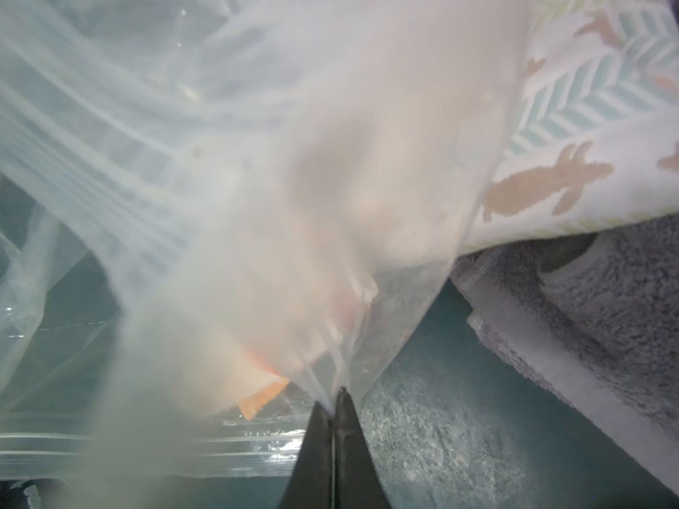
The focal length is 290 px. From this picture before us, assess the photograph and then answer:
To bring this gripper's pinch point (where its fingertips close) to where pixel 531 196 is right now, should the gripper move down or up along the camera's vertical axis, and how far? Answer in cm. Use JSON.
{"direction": "up", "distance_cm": 7.1}

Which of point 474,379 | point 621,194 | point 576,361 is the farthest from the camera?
point 474,379

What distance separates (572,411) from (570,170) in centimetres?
12.7

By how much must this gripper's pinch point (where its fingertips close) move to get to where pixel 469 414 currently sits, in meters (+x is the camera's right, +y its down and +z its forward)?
(0.084, 0.041, 0.084)

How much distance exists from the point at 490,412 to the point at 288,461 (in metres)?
0.147

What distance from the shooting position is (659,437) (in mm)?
131

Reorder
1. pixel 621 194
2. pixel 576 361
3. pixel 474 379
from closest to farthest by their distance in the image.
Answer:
1. pixel 621 194
2. pixel 576 361
3. pixel 474 379

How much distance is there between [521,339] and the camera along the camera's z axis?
155mm

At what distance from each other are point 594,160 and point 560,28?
60 millimetres

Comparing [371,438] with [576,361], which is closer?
[576,361]

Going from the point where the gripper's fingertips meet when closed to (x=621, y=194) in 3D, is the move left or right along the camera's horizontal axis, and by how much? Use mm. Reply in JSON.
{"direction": "right", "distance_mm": 101}

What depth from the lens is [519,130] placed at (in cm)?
12.4

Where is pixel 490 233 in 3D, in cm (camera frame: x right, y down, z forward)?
(6.5, -0.8, 12.9)

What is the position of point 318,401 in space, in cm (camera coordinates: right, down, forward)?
(-0.7, 4.3, 9.0)

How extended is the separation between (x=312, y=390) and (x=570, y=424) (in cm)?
14.1

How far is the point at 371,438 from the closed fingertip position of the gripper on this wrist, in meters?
0.126

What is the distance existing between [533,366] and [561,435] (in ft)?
0.147

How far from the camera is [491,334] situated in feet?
0.545

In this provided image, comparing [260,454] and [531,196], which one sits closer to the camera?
[531,196]

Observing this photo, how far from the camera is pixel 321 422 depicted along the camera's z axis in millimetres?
80

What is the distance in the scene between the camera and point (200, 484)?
0.790 feet

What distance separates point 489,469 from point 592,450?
0.169 ft

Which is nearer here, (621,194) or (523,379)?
(621,194)

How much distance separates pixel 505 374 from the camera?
175mm

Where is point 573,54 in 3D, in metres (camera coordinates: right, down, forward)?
(0.092, -0.074, 0.118)

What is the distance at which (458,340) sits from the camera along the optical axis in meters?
0.185

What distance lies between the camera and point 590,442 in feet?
0.524
